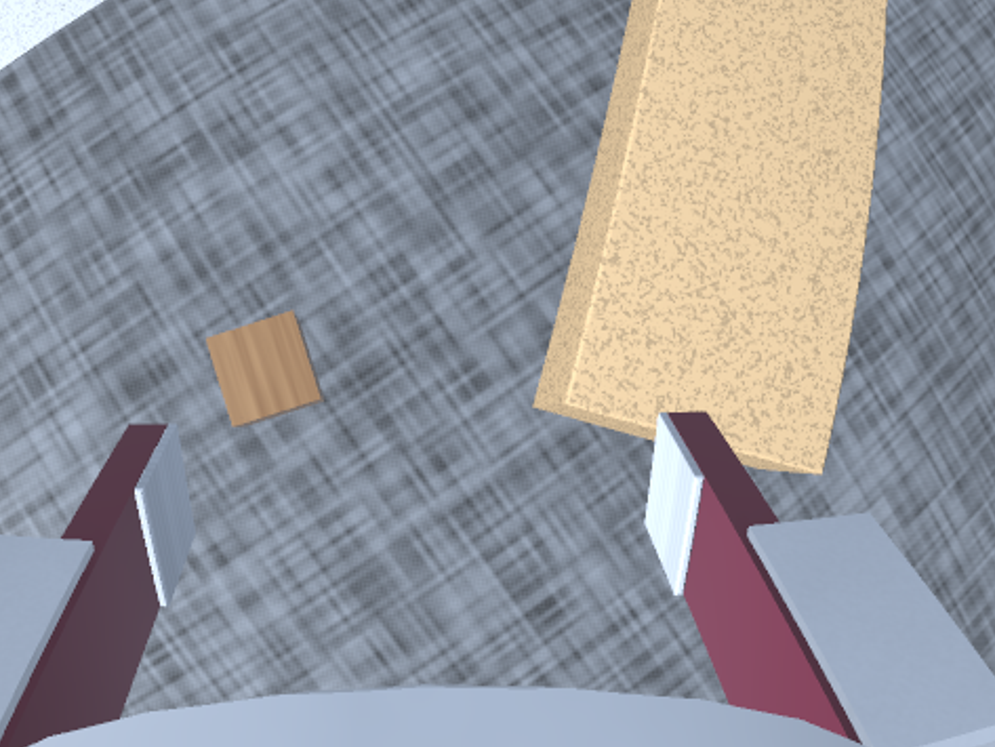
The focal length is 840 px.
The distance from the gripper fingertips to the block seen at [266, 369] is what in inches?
3.9 inches
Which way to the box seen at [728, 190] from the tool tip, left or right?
Right
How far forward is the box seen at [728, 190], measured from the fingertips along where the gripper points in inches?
4.0 inches
